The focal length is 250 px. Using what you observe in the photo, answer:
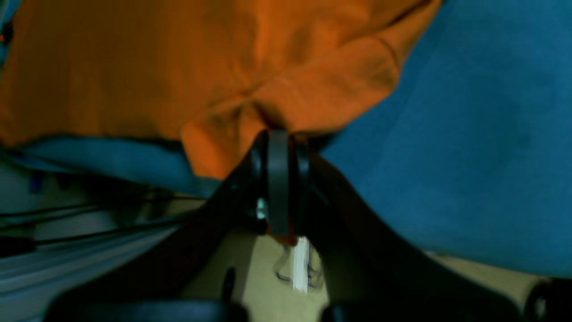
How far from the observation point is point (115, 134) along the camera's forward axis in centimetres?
25.1

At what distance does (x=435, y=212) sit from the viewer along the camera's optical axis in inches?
5.49

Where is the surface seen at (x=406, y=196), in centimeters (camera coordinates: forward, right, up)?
(14.5, 7.1, -2.1)

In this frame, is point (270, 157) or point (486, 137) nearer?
point (270, 157)

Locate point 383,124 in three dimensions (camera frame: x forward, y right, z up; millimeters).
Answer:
(149, 59, 23)

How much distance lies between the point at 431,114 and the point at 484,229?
0.068 meters

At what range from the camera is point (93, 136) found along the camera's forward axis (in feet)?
0.882

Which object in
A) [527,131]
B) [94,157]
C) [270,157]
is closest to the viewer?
[270,157]

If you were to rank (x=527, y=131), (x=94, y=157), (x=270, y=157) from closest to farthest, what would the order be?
(x=270, y=157) → (x=527, y=131) → (x=94, y=157)

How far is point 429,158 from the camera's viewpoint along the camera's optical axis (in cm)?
14.0

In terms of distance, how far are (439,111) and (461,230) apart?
68 millimetres

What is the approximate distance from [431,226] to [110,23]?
331mm

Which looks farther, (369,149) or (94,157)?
(94,157)

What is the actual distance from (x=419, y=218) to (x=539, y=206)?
56 mm

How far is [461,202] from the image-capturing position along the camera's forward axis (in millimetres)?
135

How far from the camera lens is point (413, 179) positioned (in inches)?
5.66

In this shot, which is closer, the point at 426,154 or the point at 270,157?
the point at 270,157

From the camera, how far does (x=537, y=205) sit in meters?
0.124

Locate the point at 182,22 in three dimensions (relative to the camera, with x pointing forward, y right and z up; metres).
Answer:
(0.204, -0.087, 0.117)

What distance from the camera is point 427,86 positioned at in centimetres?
14.1

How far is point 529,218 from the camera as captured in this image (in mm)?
125

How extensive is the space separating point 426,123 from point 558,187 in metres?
0.069

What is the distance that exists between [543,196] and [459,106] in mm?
61
